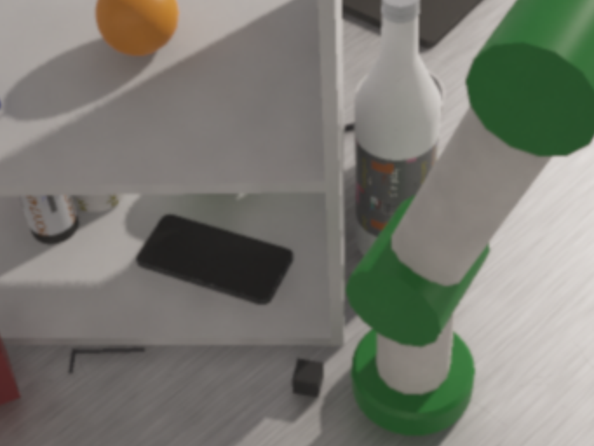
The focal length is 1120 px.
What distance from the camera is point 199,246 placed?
111.4cm

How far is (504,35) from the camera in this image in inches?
25.12

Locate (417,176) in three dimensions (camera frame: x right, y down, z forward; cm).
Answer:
(10.8, -4.2, 102.0)

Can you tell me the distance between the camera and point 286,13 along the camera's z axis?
1027 millimetres

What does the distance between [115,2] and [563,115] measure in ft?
1.476

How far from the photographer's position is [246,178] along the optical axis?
89.2 cm

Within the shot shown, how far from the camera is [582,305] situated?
107.0 centimetres

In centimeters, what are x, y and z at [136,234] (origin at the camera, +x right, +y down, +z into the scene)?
(-16.4, 1.2, 113.9)

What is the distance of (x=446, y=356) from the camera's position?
953mm

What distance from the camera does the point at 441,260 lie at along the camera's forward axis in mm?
820

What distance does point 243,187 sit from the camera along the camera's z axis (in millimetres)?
892
